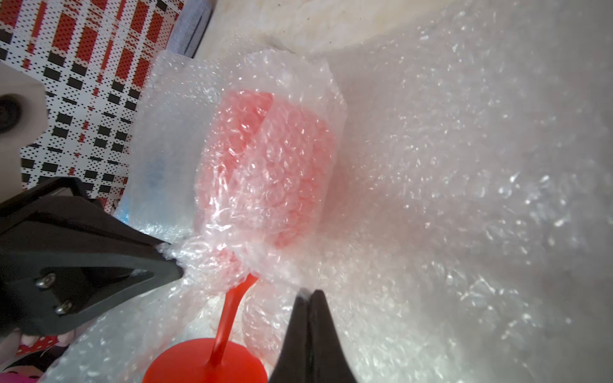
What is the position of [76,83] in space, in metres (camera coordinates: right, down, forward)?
(-0.536, -0.226, 0.495)

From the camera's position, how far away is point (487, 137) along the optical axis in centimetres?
13.6

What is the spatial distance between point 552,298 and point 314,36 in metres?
0.293

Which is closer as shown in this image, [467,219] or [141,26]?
[467,219]

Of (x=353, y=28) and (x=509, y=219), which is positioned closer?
(x=509, y=219)

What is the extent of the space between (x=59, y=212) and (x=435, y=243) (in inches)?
8.92

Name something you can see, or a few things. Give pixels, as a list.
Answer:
- bubble wrap [298,76]

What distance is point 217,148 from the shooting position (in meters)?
0.112

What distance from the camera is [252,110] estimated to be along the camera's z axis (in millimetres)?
111

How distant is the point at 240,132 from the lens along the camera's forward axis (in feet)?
0.361

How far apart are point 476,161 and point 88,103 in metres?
0.768

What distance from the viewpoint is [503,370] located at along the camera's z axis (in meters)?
0.116

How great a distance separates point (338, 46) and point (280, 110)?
17.0 cm

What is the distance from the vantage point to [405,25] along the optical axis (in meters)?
0.194

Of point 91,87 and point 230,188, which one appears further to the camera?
point 91,87

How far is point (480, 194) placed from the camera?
0.132 meters

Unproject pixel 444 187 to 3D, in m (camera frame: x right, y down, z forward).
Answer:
(0.090, -0.001, 0.142)

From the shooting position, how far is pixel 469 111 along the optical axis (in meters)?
0.144
